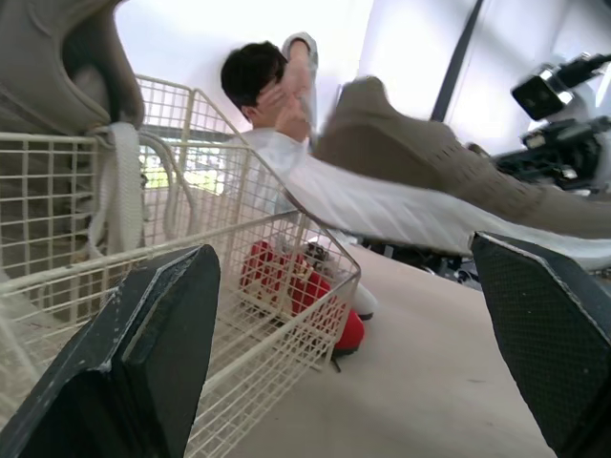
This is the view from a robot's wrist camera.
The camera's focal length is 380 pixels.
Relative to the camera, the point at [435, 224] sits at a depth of 9.7 inches.
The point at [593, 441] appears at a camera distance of 2.4 inches.
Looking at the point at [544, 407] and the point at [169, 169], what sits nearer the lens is the point at [544, 407].
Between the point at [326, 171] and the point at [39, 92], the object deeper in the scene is the point at [326, 171].
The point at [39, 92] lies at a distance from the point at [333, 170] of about 6.3 inches.
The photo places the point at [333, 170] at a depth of 9.8 inches.
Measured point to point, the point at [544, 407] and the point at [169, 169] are 8.3 inches apart.
